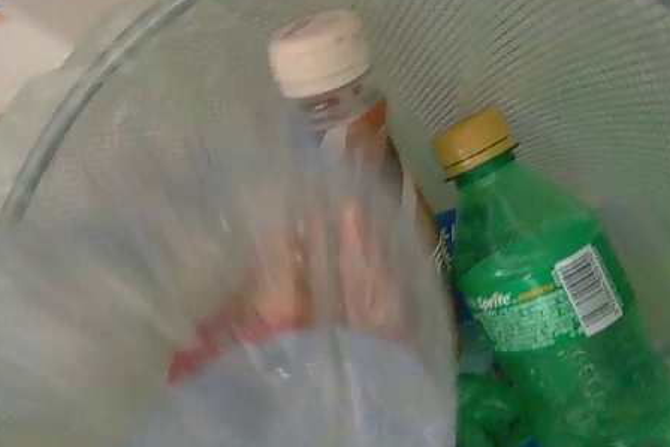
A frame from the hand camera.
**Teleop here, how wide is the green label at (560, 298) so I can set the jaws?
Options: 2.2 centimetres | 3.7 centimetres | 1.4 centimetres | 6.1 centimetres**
3.7 centimetres

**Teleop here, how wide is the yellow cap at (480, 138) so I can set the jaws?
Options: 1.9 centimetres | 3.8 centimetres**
1.9 centimetres

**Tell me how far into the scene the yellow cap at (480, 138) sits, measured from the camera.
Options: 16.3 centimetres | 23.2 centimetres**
23.2 centimetres

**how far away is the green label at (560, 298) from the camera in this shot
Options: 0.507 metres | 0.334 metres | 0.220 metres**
0.220 metres

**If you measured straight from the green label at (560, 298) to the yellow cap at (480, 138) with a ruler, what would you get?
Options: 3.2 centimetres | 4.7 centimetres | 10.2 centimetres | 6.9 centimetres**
6.9 centimetres

